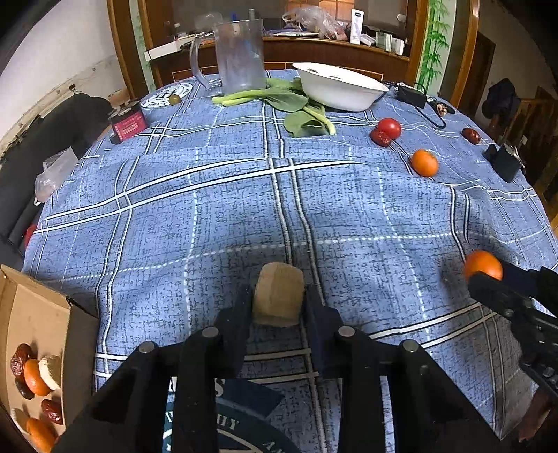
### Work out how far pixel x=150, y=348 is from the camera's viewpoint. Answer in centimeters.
6 cm

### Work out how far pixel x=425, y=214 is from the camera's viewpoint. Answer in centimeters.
16 cm

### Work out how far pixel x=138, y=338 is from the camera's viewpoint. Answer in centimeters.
11 cm

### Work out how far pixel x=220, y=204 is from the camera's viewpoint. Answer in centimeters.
17 cm

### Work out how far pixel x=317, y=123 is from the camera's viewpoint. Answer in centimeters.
21 cm

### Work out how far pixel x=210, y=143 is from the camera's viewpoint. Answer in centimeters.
22 cm

